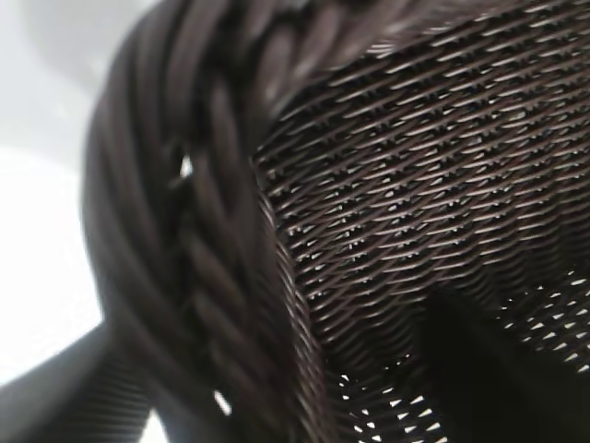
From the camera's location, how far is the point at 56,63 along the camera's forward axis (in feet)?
0.493

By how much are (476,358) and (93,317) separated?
135 millimetres

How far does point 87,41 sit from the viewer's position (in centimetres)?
15.2

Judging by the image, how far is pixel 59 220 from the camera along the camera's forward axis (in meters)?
0.162

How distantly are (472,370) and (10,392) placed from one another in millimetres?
85

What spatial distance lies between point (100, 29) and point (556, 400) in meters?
0.156

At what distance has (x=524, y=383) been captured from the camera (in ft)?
0.277

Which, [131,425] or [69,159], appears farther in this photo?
[69,159]

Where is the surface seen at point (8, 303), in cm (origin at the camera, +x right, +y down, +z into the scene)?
(-10.0, 3.2, 16.4)

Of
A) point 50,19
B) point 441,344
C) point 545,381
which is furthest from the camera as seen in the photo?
point 50,19

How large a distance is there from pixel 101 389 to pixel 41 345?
0.382 feet

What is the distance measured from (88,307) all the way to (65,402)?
0.378 feet

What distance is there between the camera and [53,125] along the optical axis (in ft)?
0.507

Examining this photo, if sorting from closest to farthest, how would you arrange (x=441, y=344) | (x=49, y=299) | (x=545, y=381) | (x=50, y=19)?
(x=545, y=381), (x=441, y=344), (x=50, y=19), (x=49, y=299)

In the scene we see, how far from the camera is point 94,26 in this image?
0.151 metres

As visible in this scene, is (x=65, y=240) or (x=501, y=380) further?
(x=65, y=240)

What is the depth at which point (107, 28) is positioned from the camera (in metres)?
0.153

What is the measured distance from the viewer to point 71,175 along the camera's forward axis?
6.31 inches

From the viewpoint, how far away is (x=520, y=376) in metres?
0.086

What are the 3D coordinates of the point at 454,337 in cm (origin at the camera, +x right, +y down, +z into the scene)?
(3.5, 2.9, 10.9)

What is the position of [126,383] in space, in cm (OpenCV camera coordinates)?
(-3.2, 3.2, 8.8)

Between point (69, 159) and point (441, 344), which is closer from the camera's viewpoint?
point (441, 344)
